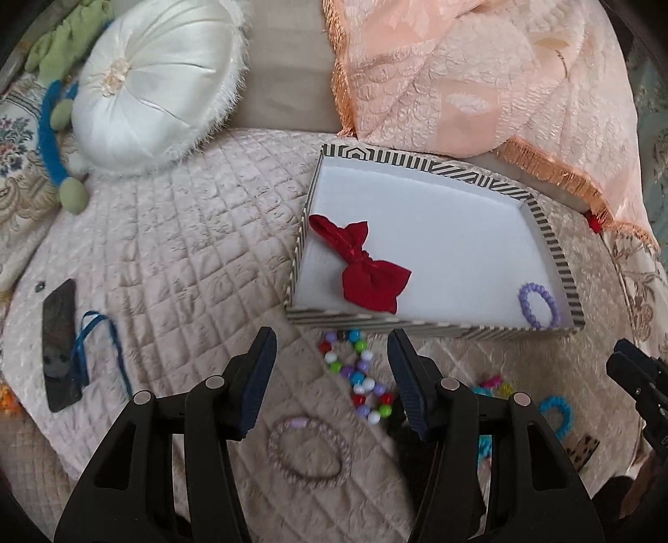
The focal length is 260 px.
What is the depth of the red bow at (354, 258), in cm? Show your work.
Real size ≈ 10.7 cm
Edges: (315, 214), (397, 307)
Size in the image = sqrt((397 - 315)^2 + (307 - 214)^2) = 124 px
Distance = focal length * real size / size in the image = 260 * 10.7 / 124 = 22.4 cm
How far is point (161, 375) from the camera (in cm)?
17.2
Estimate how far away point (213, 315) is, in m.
0.21
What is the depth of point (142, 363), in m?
0.17
